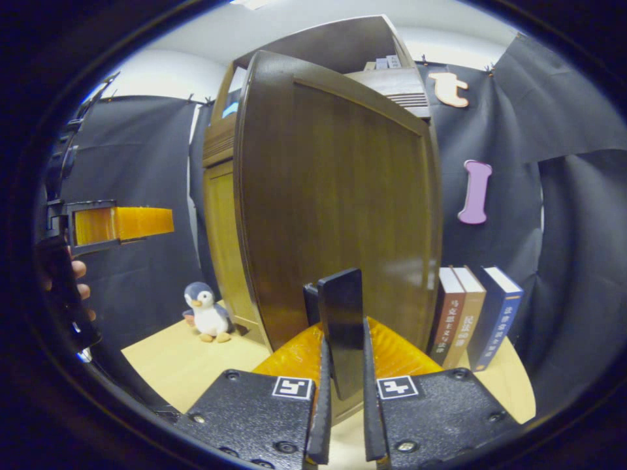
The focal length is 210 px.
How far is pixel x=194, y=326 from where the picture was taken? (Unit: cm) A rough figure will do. Depth: 61 cm.
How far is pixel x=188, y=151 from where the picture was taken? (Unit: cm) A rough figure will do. Depth: 103 cm.
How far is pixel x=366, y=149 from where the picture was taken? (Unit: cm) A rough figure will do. Depth: 18 cm.
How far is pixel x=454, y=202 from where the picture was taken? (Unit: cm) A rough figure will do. Depth: 71 cm.
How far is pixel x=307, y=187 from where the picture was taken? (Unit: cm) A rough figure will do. Depth: 15 cm.
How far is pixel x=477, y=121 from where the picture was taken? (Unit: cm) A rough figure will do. Depth: 57 cm.
